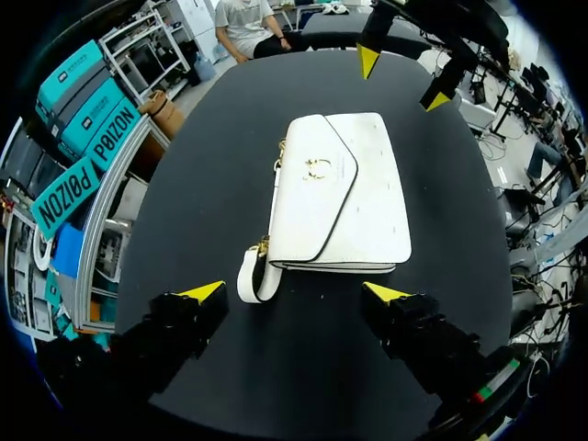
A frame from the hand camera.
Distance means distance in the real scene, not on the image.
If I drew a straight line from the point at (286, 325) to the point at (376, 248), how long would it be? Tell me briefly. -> 129 millimetres
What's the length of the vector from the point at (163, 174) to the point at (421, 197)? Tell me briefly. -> About 479 millimetres.
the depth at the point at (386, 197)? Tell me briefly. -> Its depth is about 173 millimetres.
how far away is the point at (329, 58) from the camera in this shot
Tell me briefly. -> About 434 millimetres from the camera.
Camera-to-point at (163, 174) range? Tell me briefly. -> 351 millimetres.
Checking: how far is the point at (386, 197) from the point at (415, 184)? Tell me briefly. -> 101 millimetres or so.
